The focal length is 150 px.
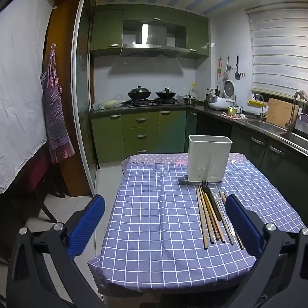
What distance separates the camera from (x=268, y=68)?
1069 mm

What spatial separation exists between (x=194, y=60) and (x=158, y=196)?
2.613 m

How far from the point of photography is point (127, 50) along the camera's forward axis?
160.8cm

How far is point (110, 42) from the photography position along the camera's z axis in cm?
144.3

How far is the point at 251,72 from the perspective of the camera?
4.273 ft

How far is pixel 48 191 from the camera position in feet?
4.845

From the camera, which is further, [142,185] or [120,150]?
[120,150]

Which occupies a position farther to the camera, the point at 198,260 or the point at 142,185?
the point at 142,185

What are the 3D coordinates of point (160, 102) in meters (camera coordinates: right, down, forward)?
(0.081, -0.754, 2.055)

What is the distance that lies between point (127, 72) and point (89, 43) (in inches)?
31.47

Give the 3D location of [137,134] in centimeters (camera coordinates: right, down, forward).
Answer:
(-22.0, -25.6, 192.7)

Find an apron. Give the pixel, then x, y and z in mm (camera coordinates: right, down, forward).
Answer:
(56, 114), at (-808, -326, 970)

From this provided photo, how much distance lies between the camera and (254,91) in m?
1.379

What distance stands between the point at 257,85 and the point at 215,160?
63.49 inches

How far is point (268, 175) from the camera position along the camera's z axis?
820 millimetres

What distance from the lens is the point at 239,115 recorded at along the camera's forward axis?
129.0cm

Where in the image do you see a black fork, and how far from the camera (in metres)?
[210,198], 0.424 metres

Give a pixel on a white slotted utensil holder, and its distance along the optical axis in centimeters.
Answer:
(209, 159), 46.6 centimeters

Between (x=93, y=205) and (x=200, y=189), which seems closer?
(x=93, y=205)

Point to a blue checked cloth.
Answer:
(157, 213)

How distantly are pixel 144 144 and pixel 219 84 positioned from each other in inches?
57.99
